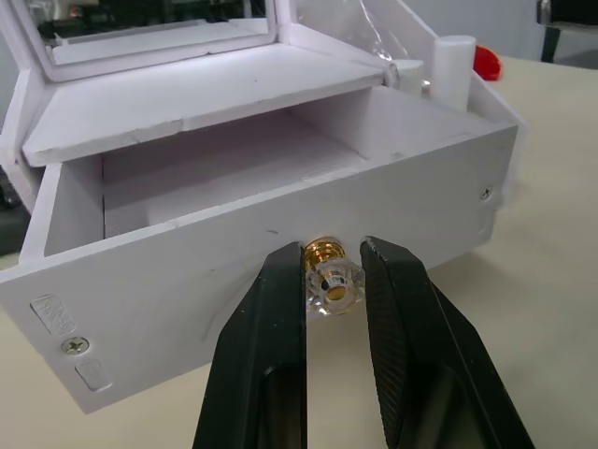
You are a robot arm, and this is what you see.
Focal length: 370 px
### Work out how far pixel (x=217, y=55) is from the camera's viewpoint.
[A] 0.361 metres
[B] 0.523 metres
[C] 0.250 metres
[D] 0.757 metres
C

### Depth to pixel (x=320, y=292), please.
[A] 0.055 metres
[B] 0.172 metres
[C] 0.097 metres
C

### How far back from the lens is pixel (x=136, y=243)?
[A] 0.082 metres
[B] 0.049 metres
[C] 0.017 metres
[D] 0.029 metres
A

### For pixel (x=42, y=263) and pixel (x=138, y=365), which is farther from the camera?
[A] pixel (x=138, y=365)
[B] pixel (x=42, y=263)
A

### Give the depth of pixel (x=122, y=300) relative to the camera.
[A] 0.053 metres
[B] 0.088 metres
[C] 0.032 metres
B

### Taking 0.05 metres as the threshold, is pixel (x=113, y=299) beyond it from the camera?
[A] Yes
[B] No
A

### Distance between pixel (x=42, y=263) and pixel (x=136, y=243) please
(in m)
0.020 metres

